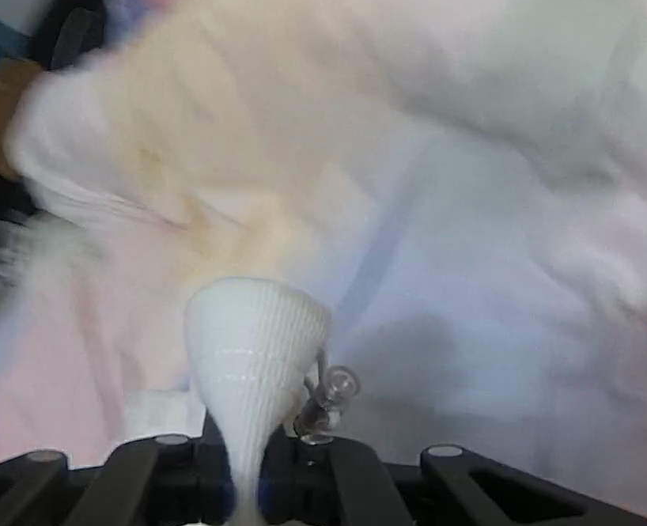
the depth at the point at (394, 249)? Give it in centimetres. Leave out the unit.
27.1
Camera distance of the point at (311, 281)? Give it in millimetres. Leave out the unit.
307
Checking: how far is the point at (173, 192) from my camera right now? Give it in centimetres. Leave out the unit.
40.2
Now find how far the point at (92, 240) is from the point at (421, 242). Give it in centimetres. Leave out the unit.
34.7
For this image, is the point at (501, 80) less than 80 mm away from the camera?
No.
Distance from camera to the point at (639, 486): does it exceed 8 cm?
Yes.
